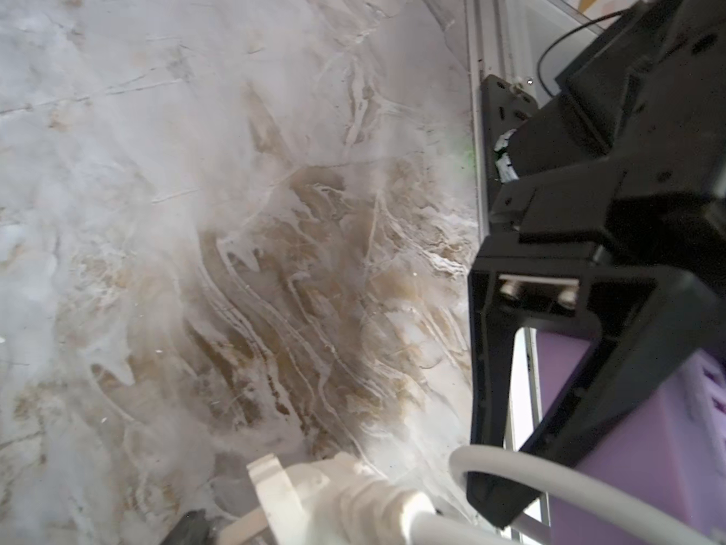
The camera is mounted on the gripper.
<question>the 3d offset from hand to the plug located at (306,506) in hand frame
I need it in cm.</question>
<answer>left by 0.2 cm; up by 0.4 cm; forward by 0.3 cm</answer>
